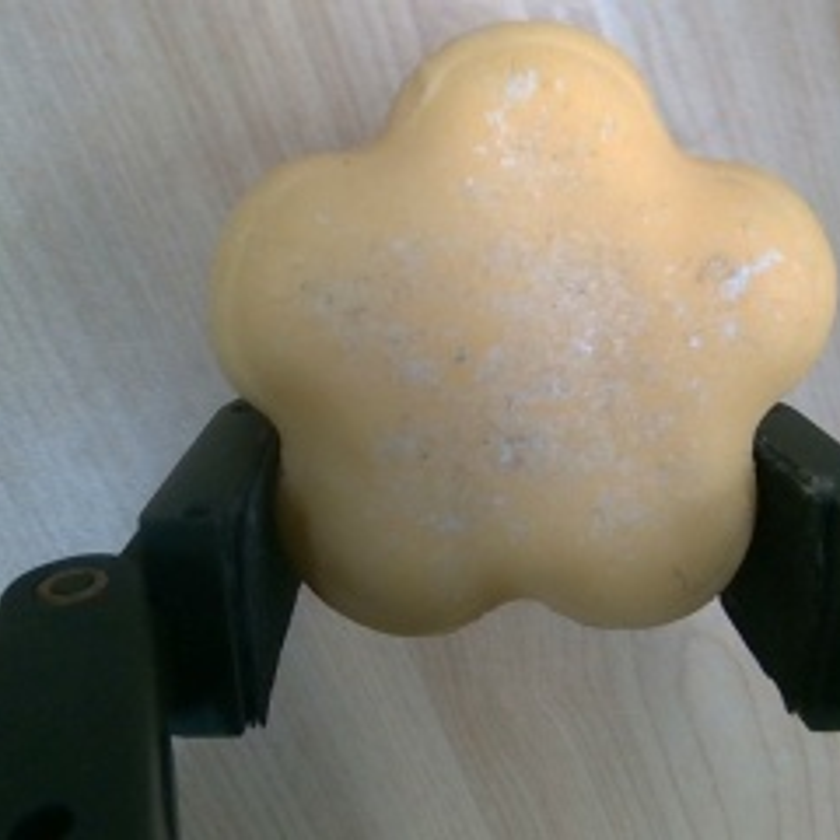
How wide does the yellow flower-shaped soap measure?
About 2.3 in across.
